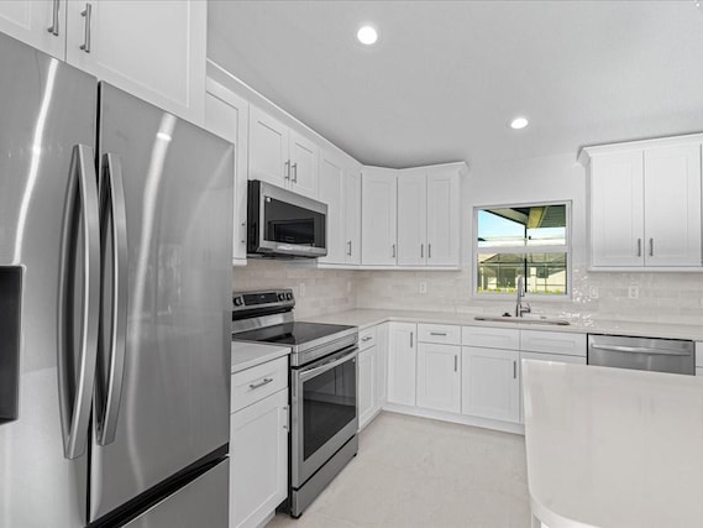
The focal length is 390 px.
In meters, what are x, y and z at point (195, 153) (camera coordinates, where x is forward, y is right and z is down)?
(1.24, -0.49, -0.35)

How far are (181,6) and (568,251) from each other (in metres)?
3.47

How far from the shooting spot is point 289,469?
2.08m

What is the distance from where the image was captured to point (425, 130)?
9.80ft

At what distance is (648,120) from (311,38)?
2415 mm

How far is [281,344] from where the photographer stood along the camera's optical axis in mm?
2128

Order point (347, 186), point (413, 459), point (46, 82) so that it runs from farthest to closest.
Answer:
point (347, 186)
point (413, 459)
point (46, 82)

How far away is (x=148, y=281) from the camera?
1.08 meters

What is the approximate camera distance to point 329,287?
12.5 ft

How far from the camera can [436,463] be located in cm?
267

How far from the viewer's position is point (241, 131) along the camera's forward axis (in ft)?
7.26

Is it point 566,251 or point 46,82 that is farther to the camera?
point 566,251

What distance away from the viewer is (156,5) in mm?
1321

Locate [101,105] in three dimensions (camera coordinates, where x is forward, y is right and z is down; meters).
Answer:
(0.97, -0.61, -0.39)

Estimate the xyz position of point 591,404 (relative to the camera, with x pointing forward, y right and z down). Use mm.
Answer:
(1125, 712, 418)

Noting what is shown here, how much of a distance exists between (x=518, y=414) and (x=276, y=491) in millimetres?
2023

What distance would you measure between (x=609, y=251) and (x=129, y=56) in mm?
3408

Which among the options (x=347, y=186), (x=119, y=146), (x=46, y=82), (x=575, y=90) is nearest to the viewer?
(x=46, y=82)

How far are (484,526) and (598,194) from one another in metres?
2.63

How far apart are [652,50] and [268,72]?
1964 millimetres

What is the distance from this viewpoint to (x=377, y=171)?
384cm

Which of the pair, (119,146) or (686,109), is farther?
(686,109)

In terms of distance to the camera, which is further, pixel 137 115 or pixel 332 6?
pixel 332 6
